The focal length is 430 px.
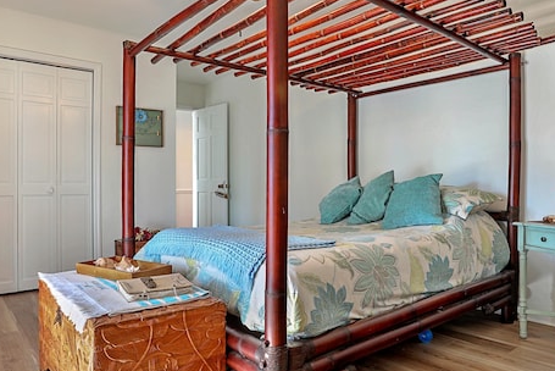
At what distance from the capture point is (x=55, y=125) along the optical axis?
408cm

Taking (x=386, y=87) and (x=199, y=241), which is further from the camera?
(x=386, y=87)

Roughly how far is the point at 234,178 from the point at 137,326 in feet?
13.4

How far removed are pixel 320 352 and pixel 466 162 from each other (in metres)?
2.09

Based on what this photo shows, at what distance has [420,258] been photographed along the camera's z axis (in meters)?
2.28

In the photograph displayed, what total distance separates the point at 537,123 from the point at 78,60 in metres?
3.96

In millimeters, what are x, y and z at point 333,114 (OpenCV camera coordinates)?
(572, -723, 4252)

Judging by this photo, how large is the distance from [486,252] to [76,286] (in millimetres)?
2340

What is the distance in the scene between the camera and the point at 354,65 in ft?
9.90

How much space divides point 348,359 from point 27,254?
10.9 feet

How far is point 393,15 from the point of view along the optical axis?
6.69 feet

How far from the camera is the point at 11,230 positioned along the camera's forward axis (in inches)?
156

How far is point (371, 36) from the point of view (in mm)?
2345

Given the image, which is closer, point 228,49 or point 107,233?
point 228,49

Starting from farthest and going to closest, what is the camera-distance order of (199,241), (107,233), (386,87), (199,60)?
(107,233) > (386,87) > (199,60) > (199,241)

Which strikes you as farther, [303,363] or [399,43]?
[399,43]

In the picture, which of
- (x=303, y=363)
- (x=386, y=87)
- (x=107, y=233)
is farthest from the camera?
(x=107, y=233)

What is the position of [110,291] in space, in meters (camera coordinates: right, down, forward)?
(-0.70, 0.44, 1.90)

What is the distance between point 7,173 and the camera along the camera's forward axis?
3.90 meters

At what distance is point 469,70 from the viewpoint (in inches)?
122

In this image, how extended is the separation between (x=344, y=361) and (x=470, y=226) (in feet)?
4.47

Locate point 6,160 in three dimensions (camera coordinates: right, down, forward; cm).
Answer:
(-231, -22, 389)

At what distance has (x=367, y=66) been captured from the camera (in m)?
3.09
